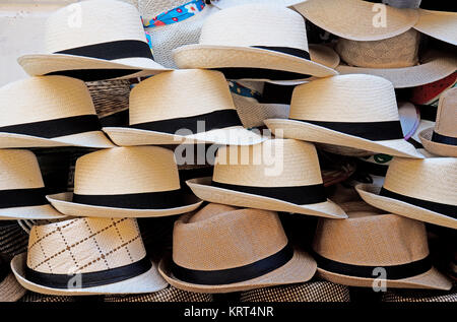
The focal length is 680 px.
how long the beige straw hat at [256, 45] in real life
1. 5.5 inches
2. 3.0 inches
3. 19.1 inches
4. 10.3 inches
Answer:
4
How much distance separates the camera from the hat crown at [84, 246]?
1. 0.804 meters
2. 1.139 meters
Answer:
2
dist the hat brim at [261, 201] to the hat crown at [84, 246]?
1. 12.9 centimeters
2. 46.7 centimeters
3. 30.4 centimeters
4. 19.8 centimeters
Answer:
3
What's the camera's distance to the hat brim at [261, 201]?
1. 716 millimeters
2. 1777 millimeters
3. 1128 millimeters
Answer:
3
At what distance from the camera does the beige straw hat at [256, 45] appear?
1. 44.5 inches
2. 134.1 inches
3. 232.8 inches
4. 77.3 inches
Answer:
1
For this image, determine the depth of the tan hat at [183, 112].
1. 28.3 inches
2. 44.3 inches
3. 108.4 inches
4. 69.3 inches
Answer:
2
